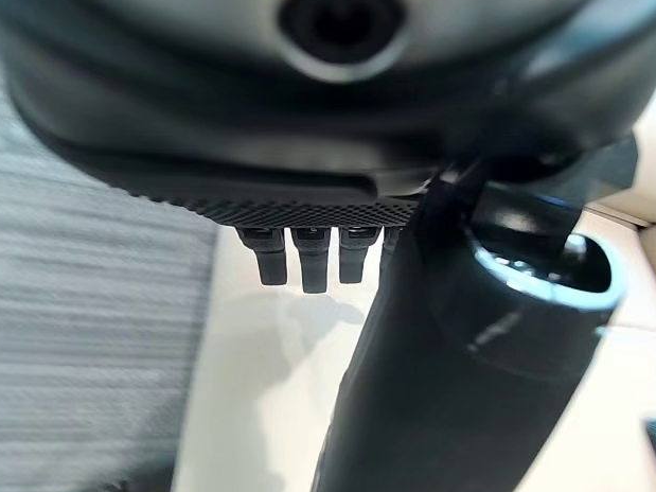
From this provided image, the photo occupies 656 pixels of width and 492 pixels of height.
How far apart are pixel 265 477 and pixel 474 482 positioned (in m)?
0.167

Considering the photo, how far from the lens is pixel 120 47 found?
0.170ft

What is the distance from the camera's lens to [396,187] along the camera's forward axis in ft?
0.223

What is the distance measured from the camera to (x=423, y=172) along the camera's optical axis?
6.2 centimetres

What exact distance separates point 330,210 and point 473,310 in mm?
42

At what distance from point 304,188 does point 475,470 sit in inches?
2.89

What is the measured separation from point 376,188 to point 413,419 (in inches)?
2.01

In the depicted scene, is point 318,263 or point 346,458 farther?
point 318,263

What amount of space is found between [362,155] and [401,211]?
0.021m

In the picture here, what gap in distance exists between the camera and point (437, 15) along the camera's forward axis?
0.151 ft

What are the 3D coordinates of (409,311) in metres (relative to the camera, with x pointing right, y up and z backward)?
(0.016, -0.013, -0.063)

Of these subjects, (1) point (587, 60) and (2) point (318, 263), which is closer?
(1) point (587, 60)

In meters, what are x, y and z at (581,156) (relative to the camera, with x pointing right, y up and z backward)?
(0.048, 0.017, -0.060)

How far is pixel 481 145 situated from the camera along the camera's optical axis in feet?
0.183

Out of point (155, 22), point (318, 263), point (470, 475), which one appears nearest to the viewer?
point (155, 22)

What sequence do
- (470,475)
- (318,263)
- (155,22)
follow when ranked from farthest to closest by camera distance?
(318,263) > (470,475) > (155,22)

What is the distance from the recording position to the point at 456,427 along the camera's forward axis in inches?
2.56

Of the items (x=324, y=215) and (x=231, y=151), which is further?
(x=324, y=215)

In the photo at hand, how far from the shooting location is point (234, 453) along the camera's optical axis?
198 millimetres

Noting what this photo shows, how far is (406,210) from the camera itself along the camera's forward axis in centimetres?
7.7

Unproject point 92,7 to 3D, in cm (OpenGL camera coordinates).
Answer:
(-3.4, 3.4, -4.8)

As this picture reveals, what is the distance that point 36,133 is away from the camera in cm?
6.7
